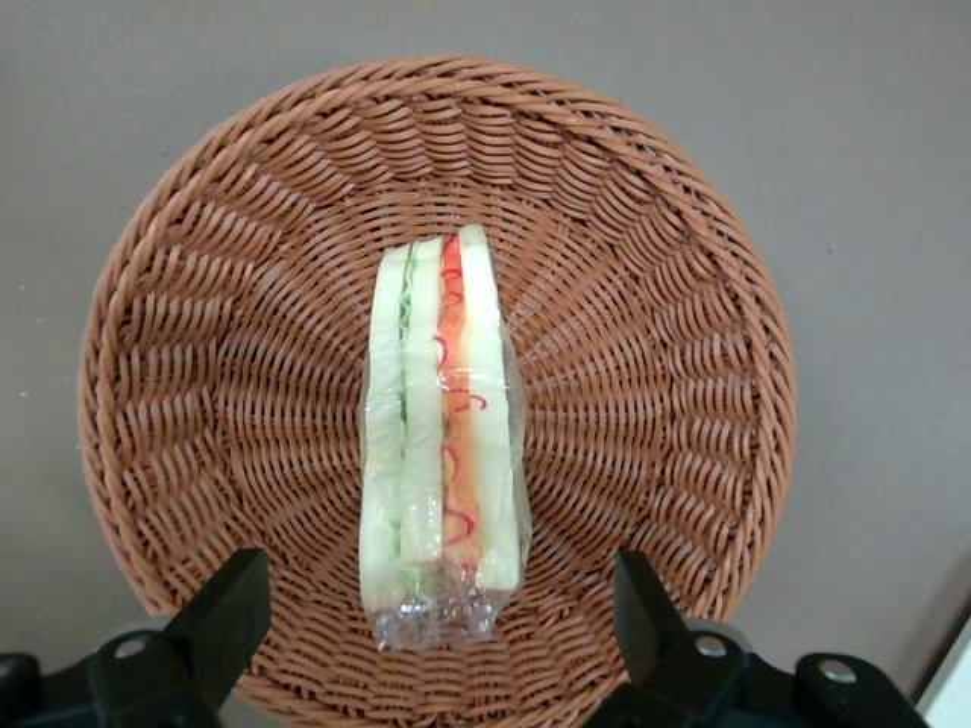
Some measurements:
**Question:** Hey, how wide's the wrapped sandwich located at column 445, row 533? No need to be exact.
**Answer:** 2 in

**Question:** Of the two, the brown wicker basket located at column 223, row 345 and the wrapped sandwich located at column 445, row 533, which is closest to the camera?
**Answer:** the wrapped sandwich

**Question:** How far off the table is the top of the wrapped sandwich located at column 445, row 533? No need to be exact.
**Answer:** 5 in

